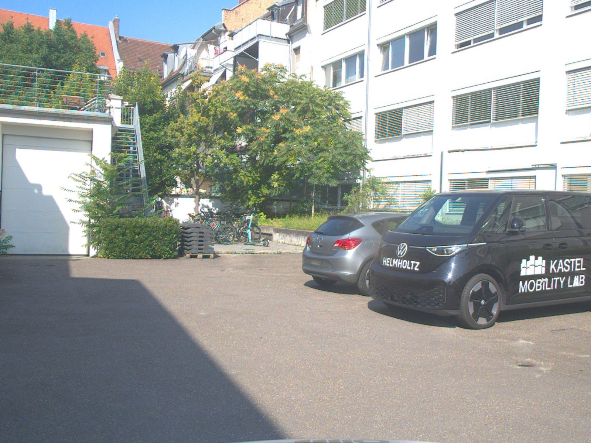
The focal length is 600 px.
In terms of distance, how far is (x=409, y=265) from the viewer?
27.0 feet

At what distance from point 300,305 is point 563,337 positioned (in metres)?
3.86

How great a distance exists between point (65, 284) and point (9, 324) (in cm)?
373

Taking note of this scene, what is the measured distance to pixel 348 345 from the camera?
22.0 ft

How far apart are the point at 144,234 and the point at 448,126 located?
1284 centimetres

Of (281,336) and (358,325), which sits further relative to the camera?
(358,325)

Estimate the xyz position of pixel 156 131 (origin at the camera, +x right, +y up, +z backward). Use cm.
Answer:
(-680, 420, -2943)

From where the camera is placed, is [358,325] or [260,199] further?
[260,199]

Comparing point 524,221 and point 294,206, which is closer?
point 524,221

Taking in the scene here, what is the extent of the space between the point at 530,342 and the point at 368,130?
21.6m

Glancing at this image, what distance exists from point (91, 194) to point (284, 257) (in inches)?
235

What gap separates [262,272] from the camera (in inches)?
567

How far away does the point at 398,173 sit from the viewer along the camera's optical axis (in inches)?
1028

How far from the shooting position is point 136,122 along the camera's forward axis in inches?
1053

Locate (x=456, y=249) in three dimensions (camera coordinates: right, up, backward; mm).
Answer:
(2184, -361, -8026)

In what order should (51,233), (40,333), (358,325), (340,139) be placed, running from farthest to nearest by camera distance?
1. (340,139)
2. (51,233)
3. (358,325)
4. (40,333)

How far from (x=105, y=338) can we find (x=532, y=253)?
232 inches

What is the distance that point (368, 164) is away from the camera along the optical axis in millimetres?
28167

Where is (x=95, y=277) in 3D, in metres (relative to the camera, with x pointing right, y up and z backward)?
(-3.98, -1.06, -12.01)

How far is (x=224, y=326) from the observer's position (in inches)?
295

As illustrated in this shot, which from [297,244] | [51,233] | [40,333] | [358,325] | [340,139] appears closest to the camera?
[40,333]

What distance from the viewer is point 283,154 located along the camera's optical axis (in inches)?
989

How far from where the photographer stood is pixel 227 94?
26926 millimetres
